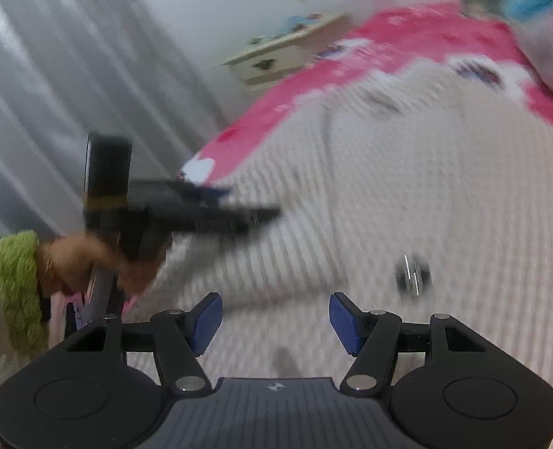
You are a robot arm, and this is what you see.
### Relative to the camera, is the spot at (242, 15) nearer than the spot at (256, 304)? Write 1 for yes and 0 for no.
0

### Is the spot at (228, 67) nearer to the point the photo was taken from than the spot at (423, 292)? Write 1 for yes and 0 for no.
0

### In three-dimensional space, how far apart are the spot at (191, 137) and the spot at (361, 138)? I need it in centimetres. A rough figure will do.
Around 118cm, point to point.

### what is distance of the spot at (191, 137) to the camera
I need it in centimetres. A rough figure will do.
Roughly 137cm.

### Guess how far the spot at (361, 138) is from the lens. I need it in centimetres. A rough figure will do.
I'd estimate 36cm.

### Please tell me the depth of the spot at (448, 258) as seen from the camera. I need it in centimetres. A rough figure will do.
Depth: 19cm.

